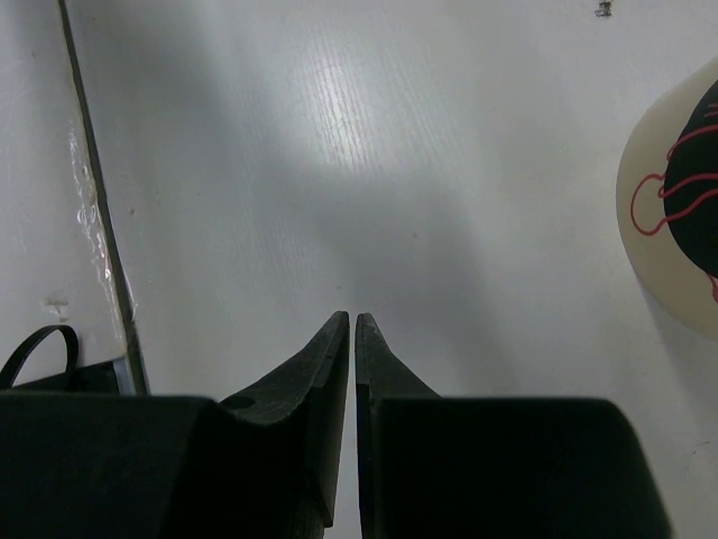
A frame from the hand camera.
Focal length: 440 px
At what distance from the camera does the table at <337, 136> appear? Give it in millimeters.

305 millimeters

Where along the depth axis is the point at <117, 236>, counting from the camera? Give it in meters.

0.292 meters

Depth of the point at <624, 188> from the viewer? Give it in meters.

0.275 meters

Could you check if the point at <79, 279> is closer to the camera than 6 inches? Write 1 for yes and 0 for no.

0

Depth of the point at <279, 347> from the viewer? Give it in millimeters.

286 millimeters

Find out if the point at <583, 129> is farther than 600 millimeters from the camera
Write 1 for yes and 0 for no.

0

